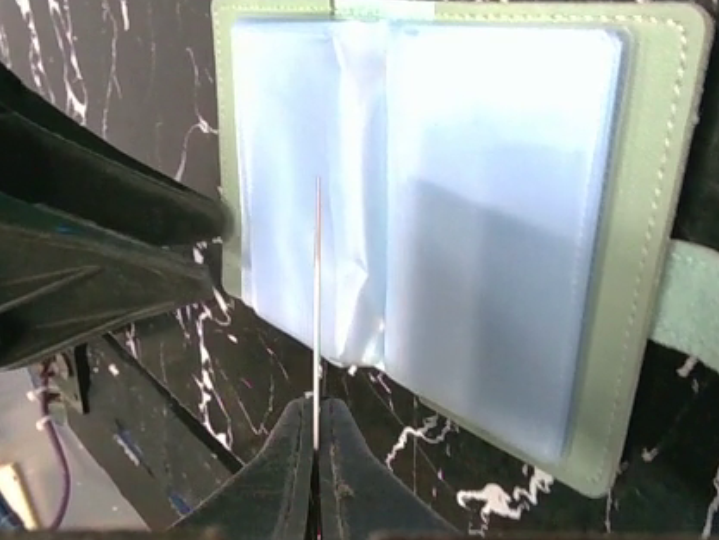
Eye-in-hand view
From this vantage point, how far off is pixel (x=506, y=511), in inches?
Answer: Roughly 7.4 in from the viewpoint.
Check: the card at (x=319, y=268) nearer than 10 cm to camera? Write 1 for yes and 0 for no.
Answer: 0
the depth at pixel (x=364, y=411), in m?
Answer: Roughly 0.225 m.
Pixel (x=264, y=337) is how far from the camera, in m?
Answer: That's 0.263 m.
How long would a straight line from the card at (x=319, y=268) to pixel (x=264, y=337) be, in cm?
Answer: Roughly 7.6 cm.
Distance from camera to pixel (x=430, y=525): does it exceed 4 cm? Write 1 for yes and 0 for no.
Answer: 1
